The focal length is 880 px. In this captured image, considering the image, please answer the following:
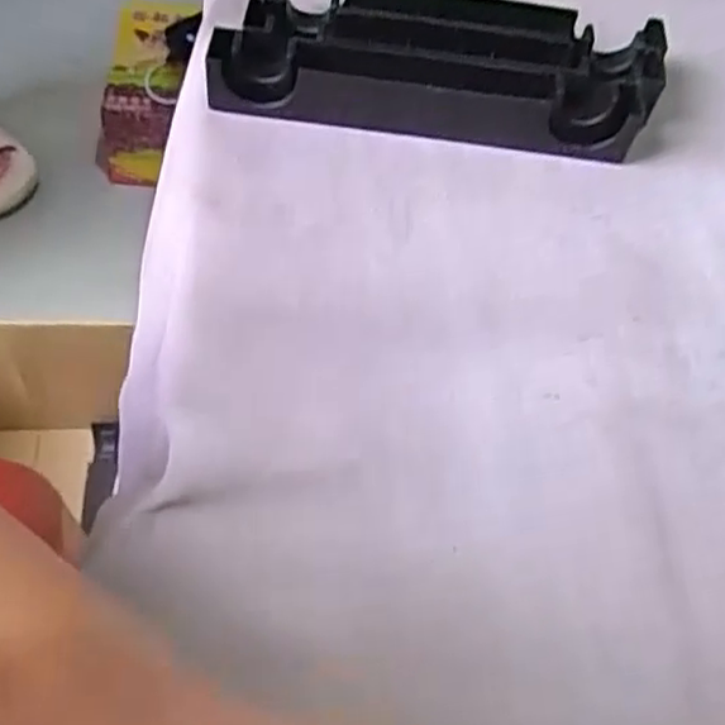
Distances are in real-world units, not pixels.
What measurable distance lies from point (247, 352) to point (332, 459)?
5.5 cm

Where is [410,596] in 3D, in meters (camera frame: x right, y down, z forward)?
(0.016, 0.078, 0.297)

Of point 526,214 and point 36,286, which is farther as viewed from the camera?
point 36,286

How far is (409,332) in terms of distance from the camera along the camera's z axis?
347 mm

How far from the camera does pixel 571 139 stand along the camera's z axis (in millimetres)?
411

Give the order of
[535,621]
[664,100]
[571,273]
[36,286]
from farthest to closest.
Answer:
[36,286] > [664,100] > [571,273] > [535,621]

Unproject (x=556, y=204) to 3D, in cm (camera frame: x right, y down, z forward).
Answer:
(8.6, -7.0, 39.2)

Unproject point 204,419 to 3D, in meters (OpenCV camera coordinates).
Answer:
(-0.056, 0.020, 0.312)

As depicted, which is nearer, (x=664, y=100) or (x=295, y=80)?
(x=295, y=80)

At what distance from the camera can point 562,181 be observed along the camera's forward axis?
1.324 ft

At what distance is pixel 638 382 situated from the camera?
348mm

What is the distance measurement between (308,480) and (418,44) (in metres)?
0.217

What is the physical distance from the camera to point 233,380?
1.068 feet

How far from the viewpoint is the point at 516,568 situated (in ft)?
0.995

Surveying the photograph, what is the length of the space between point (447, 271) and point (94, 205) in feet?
2.534

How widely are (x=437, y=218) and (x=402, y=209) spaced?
16mm

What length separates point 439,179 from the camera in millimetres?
400

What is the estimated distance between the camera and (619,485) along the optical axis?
1.063ft

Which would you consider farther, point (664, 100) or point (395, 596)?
point (664, 100)

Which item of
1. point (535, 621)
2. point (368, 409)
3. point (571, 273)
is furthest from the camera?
point (571, 273)

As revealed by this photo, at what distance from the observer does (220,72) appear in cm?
39.2

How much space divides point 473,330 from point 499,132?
11.0 centimetres

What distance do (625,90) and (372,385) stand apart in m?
0.192
